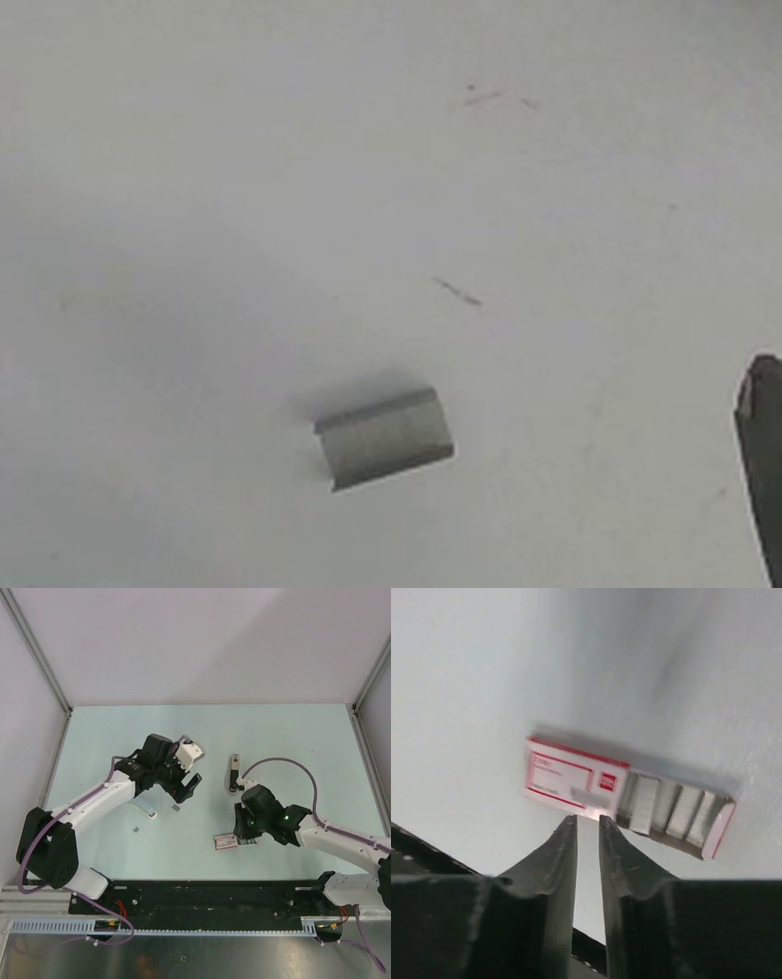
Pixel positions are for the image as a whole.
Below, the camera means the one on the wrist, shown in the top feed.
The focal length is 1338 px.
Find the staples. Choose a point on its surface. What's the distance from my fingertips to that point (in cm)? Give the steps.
Where the fingertips would meet: pixel (346, 351), depth ~ 14.9 cm
Staples: pixel (380, 439), depth ~ 27.1 cm
Ahead = object depth - fingertip depth = 27.1 - 14.9 = 12.2 cm
Right of the fingertips ~ 0.5 cm
Down from the fingertips ~ 3.2 cm
Straight-line distance = sqrt(ahead**2 + right**2 + down**2) = sqrt(12.2**2 + 0.5**2 + 3.2**2) = 12.6 cm
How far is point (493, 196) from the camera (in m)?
0.27
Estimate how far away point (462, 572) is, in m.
0.27
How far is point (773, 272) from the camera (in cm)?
26.3
